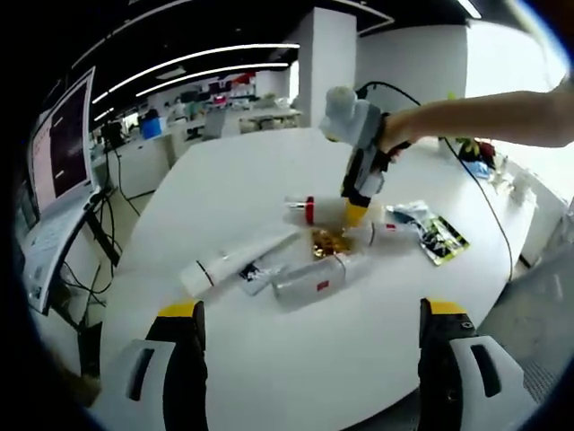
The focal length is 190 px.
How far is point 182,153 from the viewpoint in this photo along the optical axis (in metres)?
2.281

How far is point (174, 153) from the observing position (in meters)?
2.180

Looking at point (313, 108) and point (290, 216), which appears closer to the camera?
point (290, 216)

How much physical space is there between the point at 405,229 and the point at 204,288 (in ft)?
0.947

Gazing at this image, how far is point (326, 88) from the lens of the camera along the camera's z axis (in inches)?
85.89

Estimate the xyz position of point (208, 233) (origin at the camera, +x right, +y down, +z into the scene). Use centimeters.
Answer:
(-16.6, 2.1, 29.5)

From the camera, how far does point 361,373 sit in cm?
13.3

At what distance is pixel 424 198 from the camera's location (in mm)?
394

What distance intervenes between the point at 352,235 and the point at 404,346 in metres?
0.169

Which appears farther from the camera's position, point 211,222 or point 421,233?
point 211,222

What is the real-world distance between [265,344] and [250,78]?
5658 millimetres

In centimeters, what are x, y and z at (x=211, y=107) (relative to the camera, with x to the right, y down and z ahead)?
(-245.2, -295.0, 384.8)

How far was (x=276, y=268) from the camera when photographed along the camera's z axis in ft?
0.794

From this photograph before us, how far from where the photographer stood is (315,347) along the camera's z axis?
15.9 centimetres

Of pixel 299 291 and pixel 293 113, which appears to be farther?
pixel 293 113

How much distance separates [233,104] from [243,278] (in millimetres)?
5126

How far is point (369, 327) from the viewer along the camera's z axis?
17.5cm
